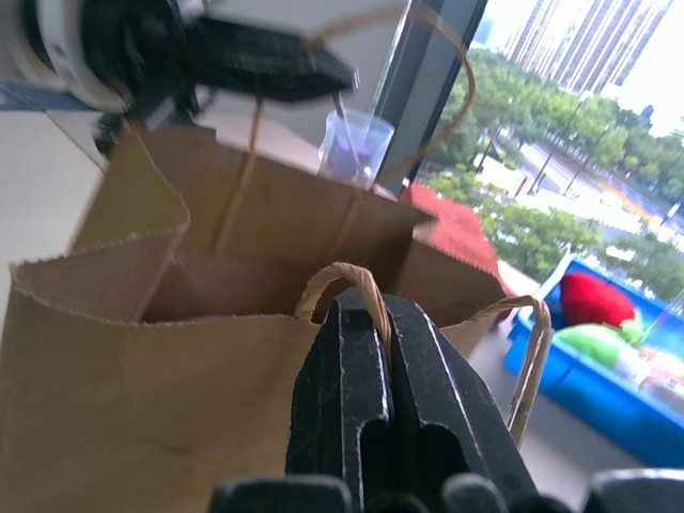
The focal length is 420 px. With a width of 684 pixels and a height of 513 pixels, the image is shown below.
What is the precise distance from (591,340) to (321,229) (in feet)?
0.902

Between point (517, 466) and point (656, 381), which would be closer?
point (517, 466)

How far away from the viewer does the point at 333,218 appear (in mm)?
249

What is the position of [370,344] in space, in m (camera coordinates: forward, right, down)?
(0.069, 0.005, 0.015)

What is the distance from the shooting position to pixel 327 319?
3.12 inches

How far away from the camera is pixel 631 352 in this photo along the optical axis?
37.0cm

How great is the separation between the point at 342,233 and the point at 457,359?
195 millimetres

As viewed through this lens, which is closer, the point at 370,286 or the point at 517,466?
the point at 517,466

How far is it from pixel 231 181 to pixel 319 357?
154mm

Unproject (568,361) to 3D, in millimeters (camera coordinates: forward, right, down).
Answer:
(339, 187, 86)

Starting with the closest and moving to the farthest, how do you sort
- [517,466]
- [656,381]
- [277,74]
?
[517,466], [277,74], [656,381]

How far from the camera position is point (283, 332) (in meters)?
0.106

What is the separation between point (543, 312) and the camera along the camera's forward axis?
0.366 ft

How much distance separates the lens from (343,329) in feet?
0.239

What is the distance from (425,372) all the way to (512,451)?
0.016m

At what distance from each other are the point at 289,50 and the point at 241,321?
11.6 centimetres

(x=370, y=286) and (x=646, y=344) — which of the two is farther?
(x=646, y=344)

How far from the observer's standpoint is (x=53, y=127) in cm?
54.3

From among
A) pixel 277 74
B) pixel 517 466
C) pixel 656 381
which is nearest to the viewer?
pixel 517 466

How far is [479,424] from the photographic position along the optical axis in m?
0.059

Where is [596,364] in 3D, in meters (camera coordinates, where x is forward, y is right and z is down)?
(0.352, 0.219, 0.093)

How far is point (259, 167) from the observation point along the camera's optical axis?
0.202 meters
